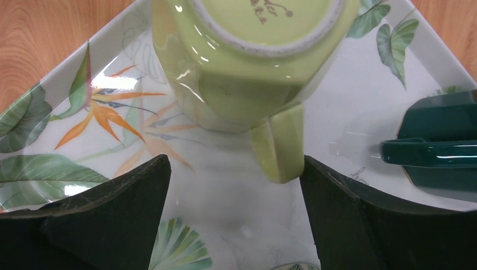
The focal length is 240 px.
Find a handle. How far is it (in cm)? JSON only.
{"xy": [277, 133], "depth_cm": 10.5}
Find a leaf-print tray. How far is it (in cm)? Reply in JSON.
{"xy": [97, 119], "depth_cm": 16.5}
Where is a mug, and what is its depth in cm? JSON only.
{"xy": [432, 148], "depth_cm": 14.1}
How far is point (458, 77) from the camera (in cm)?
20.1
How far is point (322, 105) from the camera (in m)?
0.191
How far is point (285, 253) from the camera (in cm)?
18.4
